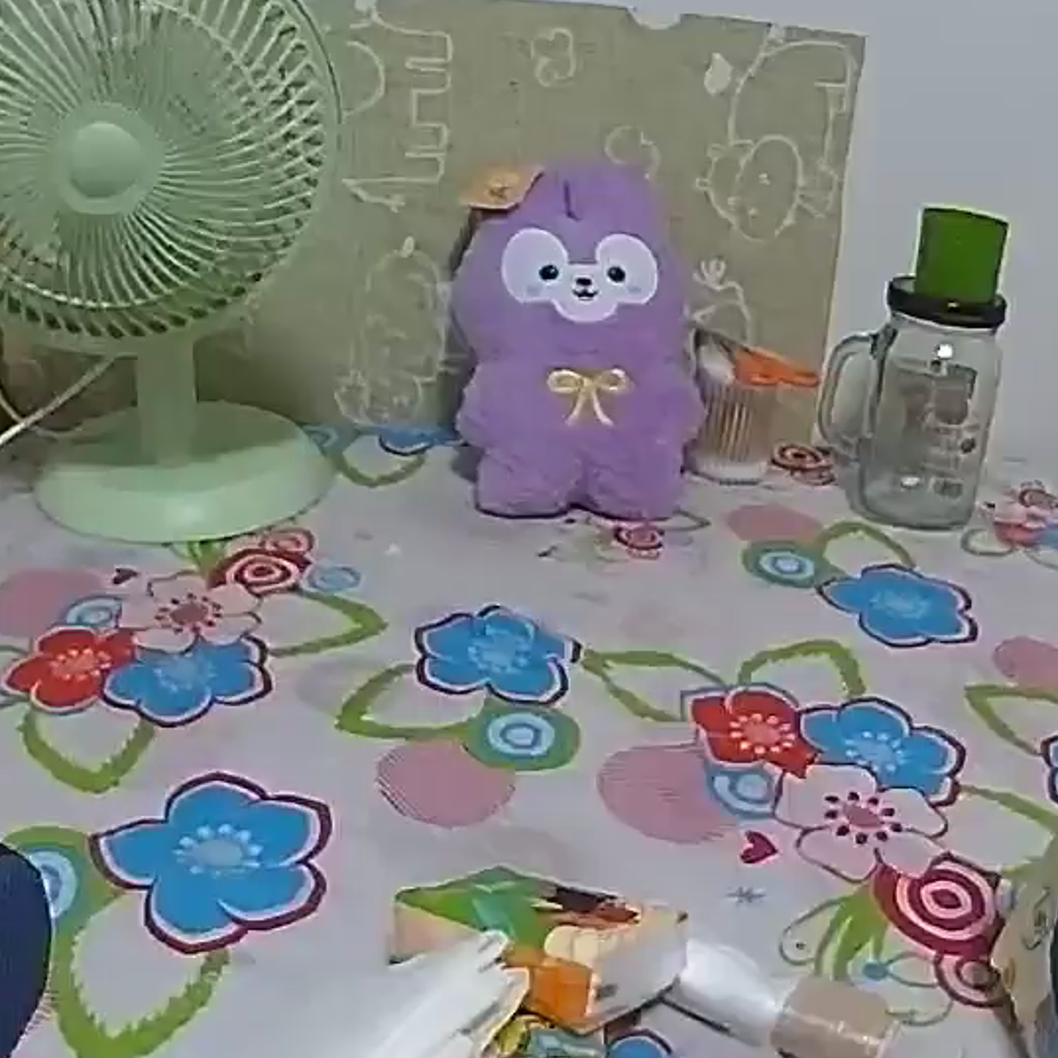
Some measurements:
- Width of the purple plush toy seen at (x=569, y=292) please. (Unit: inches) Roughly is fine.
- roughly 5 inches
